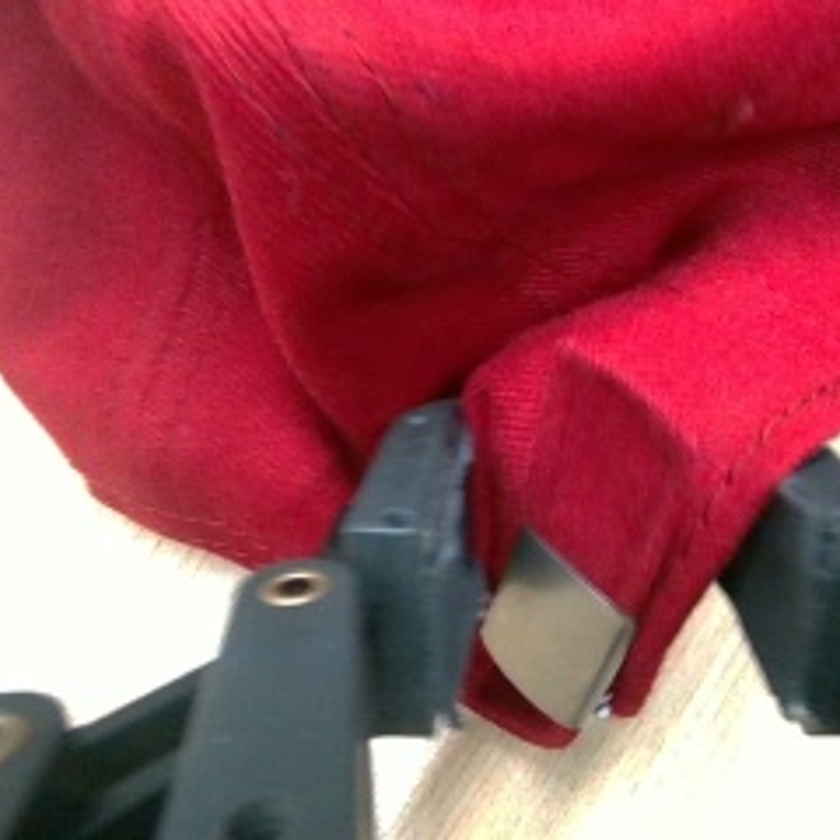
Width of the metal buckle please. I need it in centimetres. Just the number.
1.7

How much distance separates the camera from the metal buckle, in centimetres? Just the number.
8.6

